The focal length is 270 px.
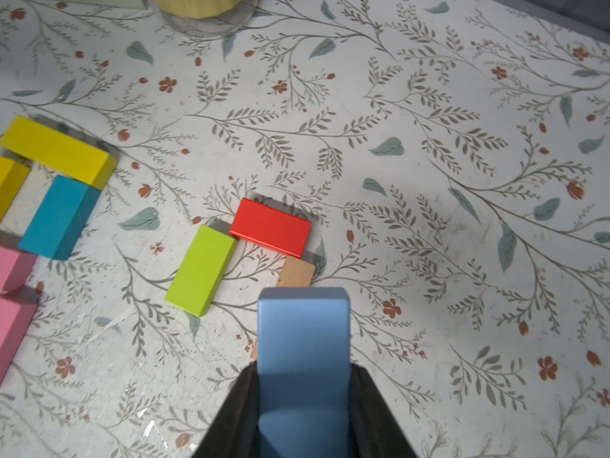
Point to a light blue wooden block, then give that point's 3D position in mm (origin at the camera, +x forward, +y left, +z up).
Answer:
(303, 324), at (82, 0, -26)

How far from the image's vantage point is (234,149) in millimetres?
250

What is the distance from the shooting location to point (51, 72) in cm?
26.2

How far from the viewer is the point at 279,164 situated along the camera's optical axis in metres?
0.25

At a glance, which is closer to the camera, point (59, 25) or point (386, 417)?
point (386, 417)

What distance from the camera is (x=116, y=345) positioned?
21.2cm

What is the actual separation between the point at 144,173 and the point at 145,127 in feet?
0.14

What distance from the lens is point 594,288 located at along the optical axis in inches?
9.00

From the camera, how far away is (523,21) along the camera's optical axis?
287 mm

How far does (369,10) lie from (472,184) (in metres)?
0.20

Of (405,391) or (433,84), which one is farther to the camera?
(433,84)

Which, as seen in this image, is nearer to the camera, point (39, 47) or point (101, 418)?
point (101, 418)

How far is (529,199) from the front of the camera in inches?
9.64

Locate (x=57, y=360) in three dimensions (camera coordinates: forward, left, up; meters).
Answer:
(0.209, 0.187, -0.093)

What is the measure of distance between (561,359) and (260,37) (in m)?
0.38

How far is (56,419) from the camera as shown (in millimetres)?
201

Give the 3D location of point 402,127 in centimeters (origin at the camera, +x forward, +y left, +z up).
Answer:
(25.8, -9.3, 9.0)

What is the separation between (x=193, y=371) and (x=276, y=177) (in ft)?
0.52
